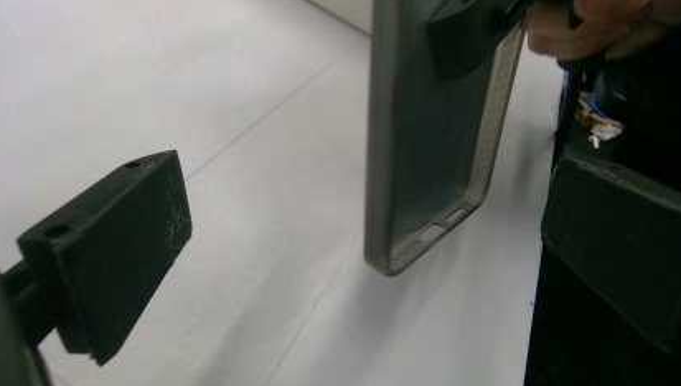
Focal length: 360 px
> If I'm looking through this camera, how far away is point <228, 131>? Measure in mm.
~215 mm
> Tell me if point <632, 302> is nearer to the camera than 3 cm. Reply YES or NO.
NO
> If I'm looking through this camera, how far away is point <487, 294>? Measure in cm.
~20.3 cm
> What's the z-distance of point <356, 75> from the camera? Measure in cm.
~29.0 cm
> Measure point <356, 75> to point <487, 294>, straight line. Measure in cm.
~19.0 cm
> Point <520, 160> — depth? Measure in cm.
~28.7 cm
